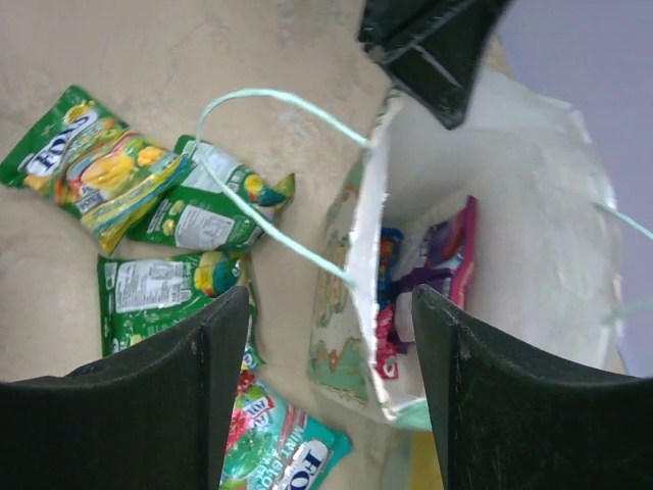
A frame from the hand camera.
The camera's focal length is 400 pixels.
the spot at [293, 49] camera range	21 inches.
depth excess of the spot at [154, 109] over the spot at [143, 291]	3 inches.
3D dist the spot at [293, 49] to the spot at [107, 80]	9 inches.
the spot at [472, 43] distance from viewpoint	9 inches.
true distance the spot at [217, 313] to the spot at [154, 109]	18 inches.
